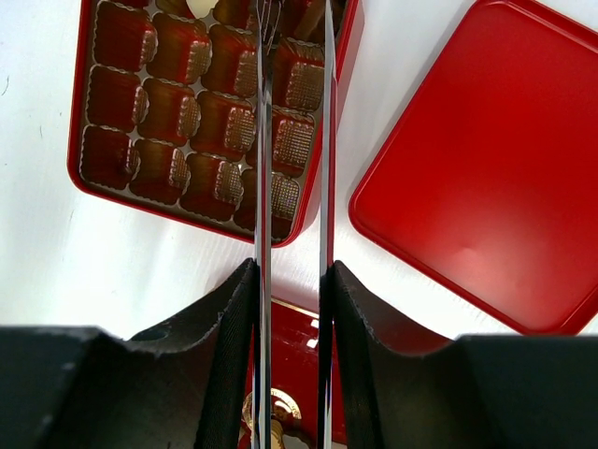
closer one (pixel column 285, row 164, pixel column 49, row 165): pixel column 285, row 164
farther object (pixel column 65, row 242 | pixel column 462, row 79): pixel column 65, row 242
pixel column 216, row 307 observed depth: 3.7 in
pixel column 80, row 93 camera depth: 10.3 in
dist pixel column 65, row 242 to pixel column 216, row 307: 13.1 in
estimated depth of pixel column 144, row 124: 10.6 in
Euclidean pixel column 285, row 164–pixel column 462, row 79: 5.3 in
